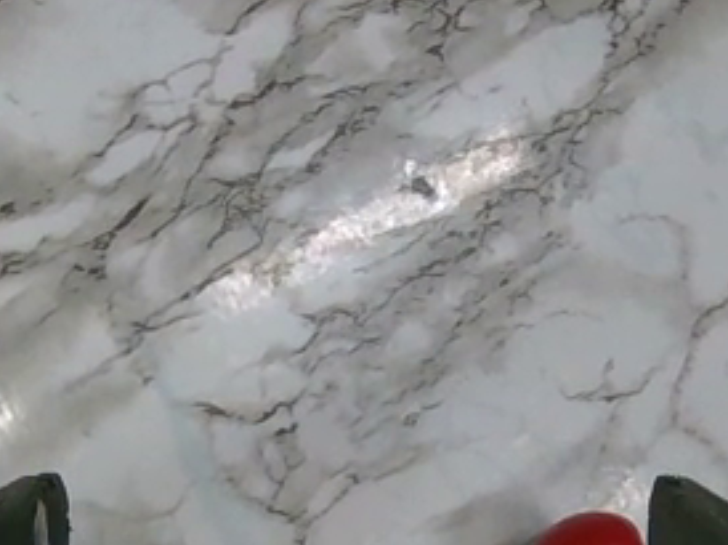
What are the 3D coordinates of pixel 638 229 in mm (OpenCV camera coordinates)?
(88, -13, 334)

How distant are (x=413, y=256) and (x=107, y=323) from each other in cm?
9.1

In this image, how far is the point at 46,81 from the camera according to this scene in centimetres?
29.8

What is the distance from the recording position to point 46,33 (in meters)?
0.30

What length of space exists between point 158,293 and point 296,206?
0.05 metres

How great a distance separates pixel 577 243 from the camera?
0.33 meters

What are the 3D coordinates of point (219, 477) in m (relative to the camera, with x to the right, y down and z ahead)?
(-0.041, 0.058, 0.290)

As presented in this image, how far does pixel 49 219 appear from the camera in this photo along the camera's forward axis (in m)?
0.29

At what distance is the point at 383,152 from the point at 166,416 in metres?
0.10

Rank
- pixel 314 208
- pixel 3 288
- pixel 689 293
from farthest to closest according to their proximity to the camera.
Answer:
pixel 689 293 > pixel 314 208 > pixel 3 288

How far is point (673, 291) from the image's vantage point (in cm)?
33.4

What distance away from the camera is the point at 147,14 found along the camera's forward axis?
308 millimetres

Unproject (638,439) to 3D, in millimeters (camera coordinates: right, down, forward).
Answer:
(87, 53, 322)

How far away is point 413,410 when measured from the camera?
30.6 cm

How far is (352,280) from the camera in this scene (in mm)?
309

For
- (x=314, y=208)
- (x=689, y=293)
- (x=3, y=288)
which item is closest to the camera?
(x=3, y=288)

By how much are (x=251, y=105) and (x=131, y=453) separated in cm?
10.6

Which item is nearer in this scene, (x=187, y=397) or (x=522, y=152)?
(x=187, y=397)

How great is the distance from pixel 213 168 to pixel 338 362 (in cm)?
6.6

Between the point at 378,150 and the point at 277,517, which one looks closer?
the point at 277,517

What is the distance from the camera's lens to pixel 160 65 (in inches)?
12.06

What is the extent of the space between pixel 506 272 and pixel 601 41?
85 millimetres
